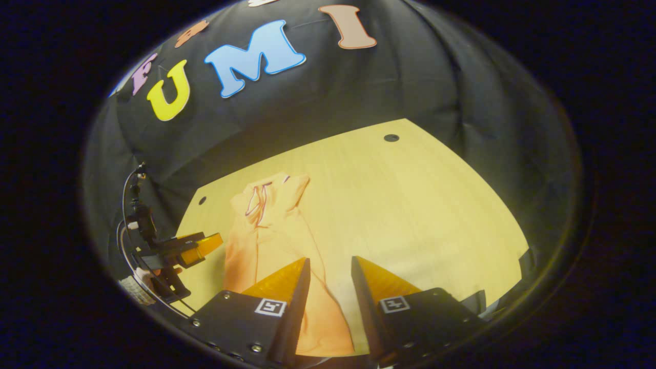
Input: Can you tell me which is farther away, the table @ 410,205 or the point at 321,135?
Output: point at 321,135
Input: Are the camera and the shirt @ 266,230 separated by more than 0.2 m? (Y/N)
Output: Y
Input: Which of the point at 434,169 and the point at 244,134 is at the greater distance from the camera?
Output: point at 244,134
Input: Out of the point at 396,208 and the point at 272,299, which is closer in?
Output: point at 272,299
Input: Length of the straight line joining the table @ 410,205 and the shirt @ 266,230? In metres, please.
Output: 0.324
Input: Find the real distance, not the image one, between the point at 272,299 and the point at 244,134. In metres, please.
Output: 0.689
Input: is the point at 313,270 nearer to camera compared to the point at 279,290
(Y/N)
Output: N
